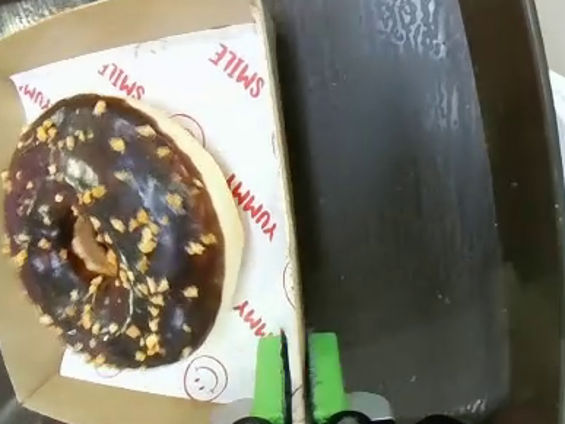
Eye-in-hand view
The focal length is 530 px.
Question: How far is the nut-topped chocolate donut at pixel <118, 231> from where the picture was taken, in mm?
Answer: 152mm

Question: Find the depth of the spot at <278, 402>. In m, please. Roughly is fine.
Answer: 0.12m

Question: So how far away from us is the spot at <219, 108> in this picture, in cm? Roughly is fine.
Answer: 17cm

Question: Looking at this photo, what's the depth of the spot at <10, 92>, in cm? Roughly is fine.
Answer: 19cm

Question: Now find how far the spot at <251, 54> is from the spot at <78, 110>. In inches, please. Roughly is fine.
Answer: 2in

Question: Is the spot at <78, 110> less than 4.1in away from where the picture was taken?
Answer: No

